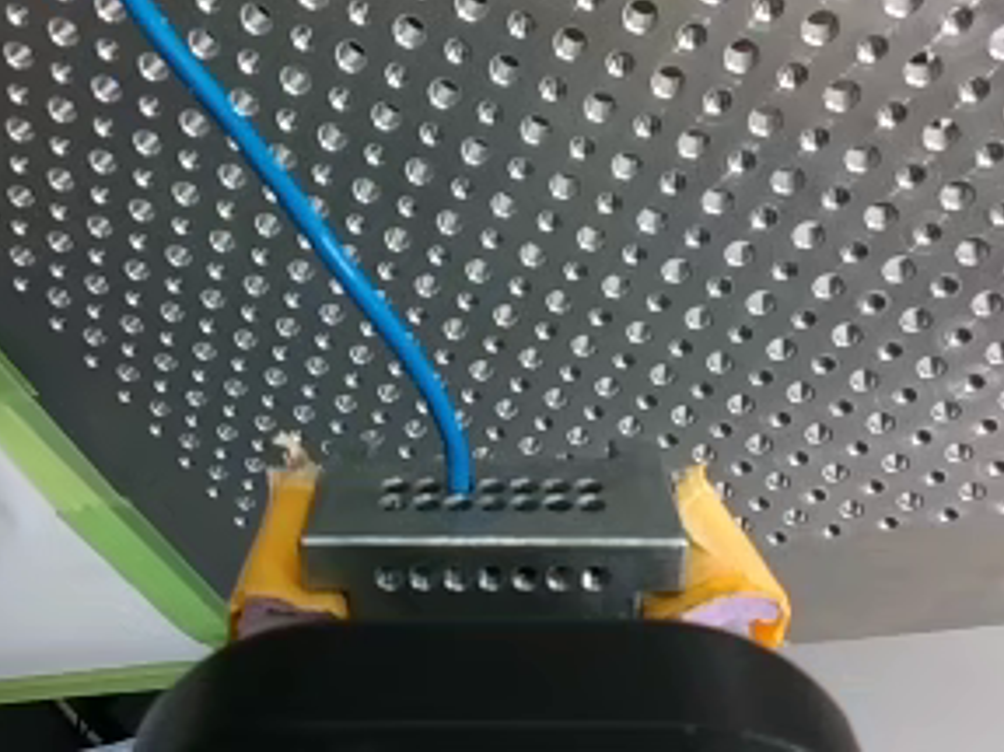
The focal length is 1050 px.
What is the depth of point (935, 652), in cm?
43.1
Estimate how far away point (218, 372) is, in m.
0.405
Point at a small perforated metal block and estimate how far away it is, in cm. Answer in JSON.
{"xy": [547, 547], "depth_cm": 10.6}
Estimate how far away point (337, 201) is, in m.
0.336
